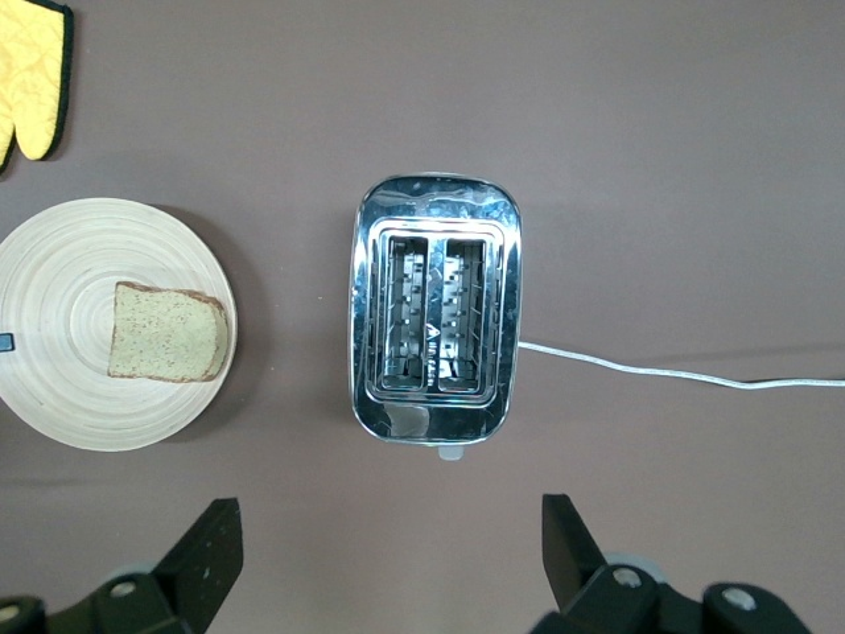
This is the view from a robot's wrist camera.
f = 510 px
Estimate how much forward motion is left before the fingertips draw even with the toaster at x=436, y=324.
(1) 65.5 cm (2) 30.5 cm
2
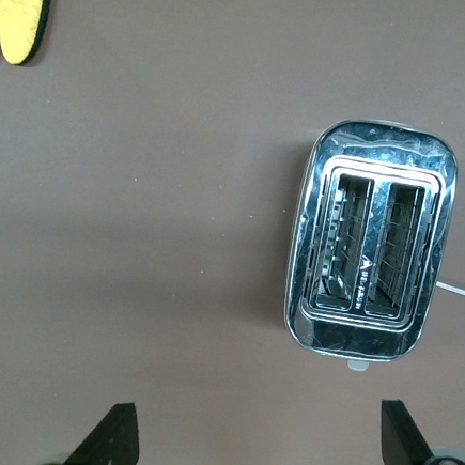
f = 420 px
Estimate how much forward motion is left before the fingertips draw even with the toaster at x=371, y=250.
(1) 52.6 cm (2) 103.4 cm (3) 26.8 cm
3
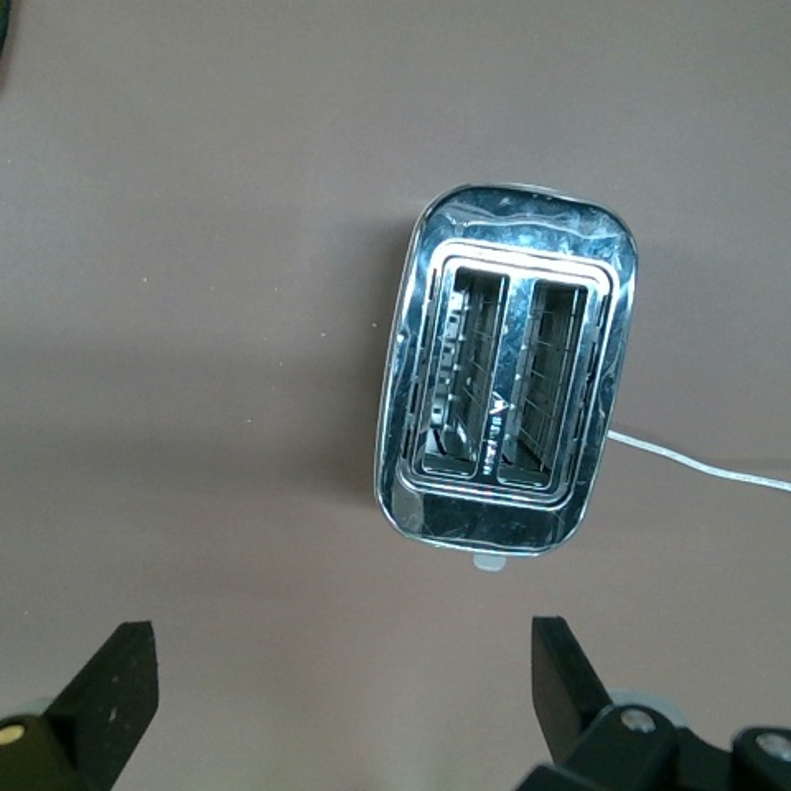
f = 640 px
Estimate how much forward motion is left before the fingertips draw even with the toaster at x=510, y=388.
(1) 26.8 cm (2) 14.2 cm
1
